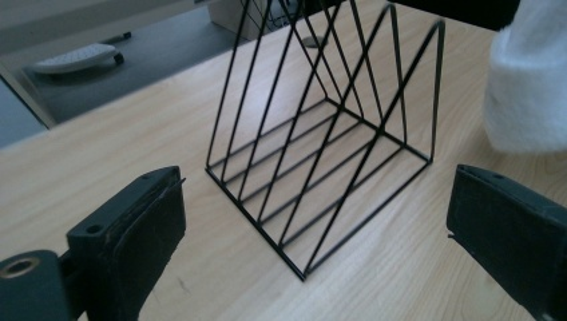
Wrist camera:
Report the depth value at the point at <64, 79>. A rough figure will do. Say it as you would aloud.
One thousand five hundred forty-five millimetres.
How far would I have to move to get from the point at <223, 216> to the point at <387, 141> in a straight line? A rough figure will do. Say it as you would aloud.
Two hundred five millimetres.
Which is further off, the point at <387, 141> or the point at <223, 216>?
The point at <387, 141>.
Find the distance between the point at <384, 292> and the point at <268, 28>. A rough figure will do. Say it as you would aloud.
One thousand six hundred ninety millimetres.
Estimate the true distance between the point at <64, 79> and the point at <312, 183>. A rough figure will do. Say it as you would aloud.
One thousand seven hundred ninety millimetres.
